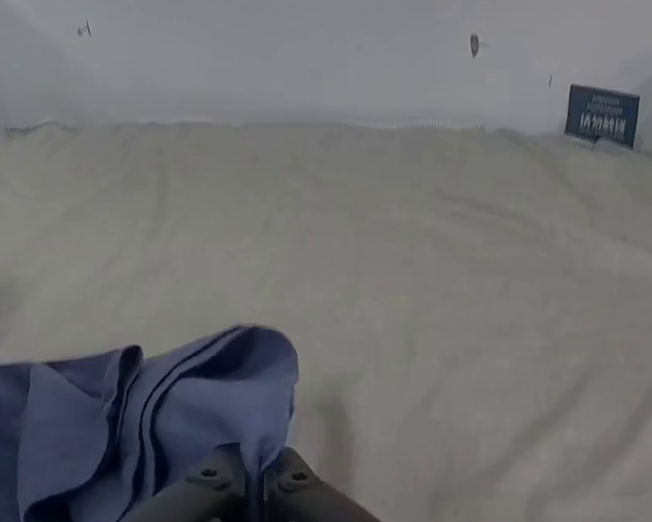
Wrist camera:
Operator: Need depth of the point at 38,180 from the camera. (in centimetres) Reply in plain English.
Robot: From the viewpoint of this photo, the point at 38,180 is 64.0 cm away.
Operator: Find the distance between the point at 404,11 and the camera. (in centimetres) Reply in plain English.
Robot: In this image, the depth of the point at 404,11 is roughly 82.9 cm.
Operator: Determine whether the point at 531,162 or the point at 341,376 is closer to the camera. Reply in plain English.
Robot: Of the point at 531,162 and the point at 341,376, nearest the camera position is the point at 341,376.
